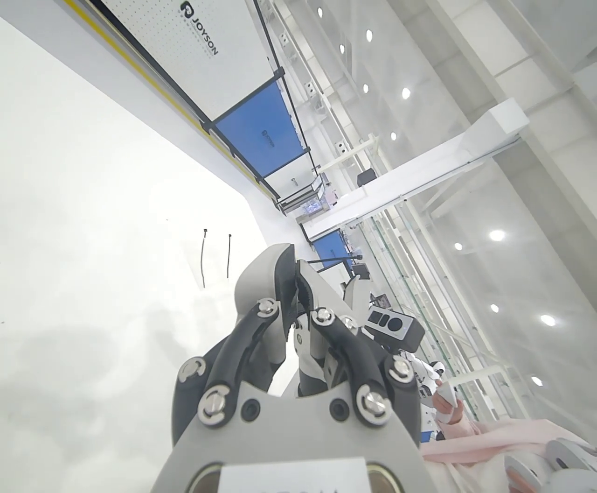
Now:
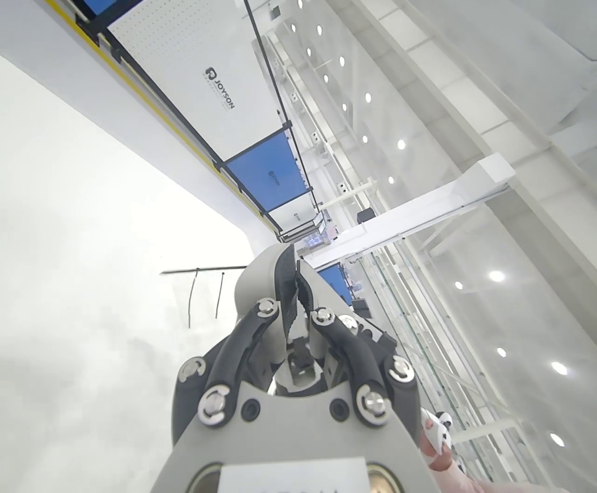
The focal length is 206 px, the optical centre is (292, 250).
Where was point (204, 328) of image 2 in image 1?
[218, 289]
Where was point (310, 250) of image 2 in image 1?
[310, 217]
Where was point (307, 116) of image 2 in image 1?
[299, 62]
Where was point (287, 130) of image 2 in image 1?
[279, 80]
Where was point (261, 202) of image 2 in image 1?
[256, 167]
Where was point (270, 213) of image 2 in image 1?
[266, 178]
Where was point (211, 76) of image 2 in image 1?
[187, 13]
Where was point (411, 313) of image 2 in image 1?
[410, 276]
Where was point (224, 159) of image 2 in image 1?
[212, 119]
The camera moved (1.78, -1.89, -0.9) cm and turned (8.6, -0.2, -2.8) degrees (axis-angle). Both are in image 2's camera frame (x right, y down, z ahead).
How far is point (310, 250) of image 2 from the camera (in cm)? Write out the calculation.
Same point in image 1: (310, 217)
Lens distortion: small
With the camera's turn undone = (310, 217) rotated by (-8.6, 0.2, 2.8) degrees = (311, 249)
Parallax in x = 311 - 310 = 1 px, too small to triangulate
Depth ≈ 357.6 cm
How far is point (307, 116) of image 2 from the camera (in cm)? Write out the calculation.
Same point in image 1: (299, 62)
Lens distortion: small
With the camera's turn undone = (299, 62) rotated by (-8.6, 0.2, 2.8) degrees = (306, 113)
Parallax in y = 113 - 116 = -3 px, too small to triangulate
Depth ≈ 450.9 cm
